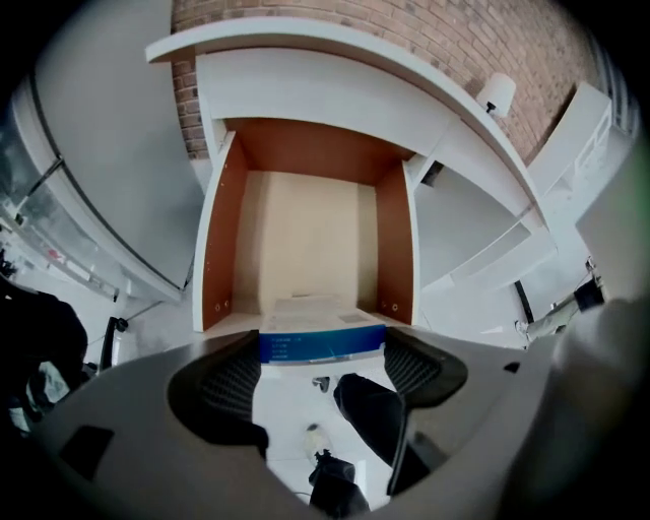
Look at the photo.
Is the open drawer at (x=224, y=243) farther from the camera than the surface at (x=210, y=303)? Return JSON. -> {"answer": true}
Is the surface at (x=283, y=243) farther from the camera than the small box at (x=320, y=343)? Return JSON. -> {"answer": true}
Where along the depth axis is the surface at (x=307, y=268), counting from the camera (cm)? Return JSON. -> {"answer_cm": 26.9}
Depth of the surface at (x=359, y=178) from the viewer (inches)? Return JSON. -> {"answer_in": 11.6}
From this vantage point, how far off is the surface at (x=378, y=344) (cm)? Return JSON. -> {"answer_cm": 8.0}
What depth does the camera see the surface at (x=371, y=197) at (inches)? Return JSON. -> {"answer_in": 12.4}
